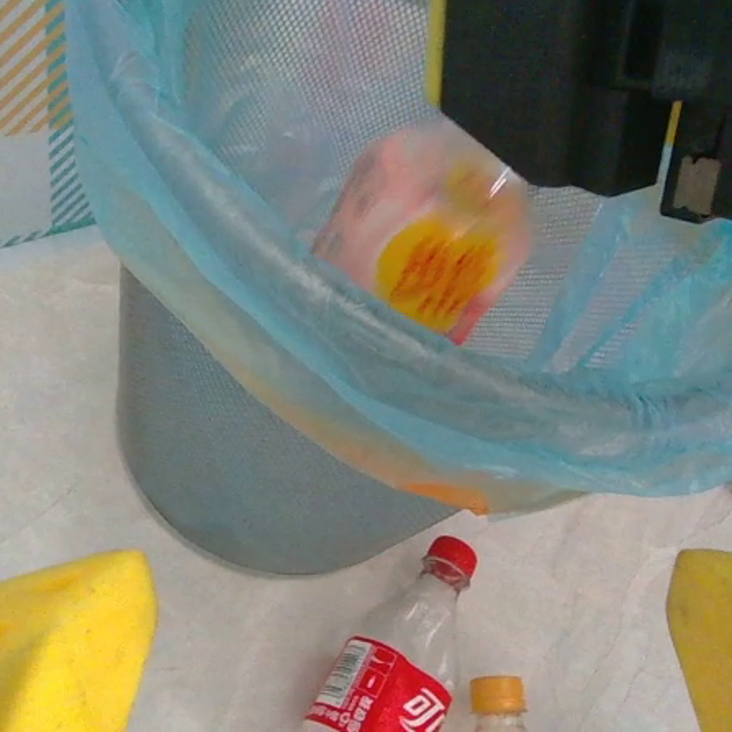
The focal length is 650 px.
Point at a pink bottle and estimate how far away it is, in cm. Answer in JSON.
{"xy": [392, 678], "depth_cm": 31.6}
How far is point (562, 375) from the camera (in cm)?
15.1
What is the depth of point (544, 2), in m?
0.118
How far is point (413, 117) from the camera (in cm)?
35.4
